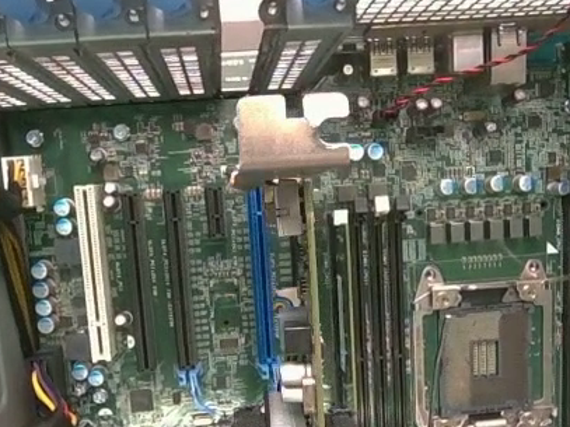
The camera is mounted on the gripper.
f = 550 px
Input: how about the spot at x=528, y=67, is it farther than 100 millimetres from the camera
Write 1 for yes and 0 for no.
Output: 1
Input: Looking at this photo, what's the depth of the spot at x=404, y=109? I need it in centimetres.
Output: Roughly 28.2 centimetres from the viewpoint.
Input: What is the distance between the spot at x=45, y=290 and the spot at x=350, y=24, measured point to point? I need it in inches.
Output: It's about 7.4 inches.
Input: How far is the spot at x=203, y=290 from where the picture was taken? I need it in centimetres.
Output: The spot at x=203, y=290 sits about 27.6 centimetres away.
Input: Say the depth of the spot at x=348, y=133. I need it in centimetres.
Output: Approximately 28.2 centimetres.
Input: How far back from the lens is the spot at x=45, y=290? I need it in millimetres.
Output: 261 millimetres, roughly.
